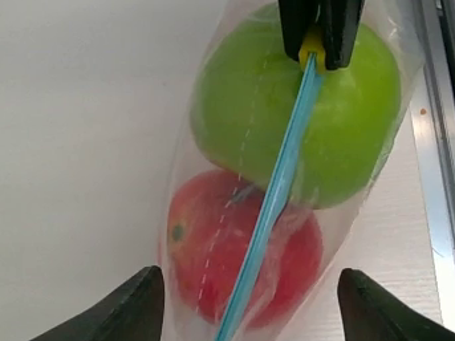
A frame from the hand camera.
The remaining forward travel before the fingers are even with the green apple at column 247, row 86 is 6 cm.
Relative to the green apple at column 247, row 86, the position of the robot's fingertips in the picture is lower.
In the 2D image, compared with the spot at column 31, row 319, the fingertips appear higher.
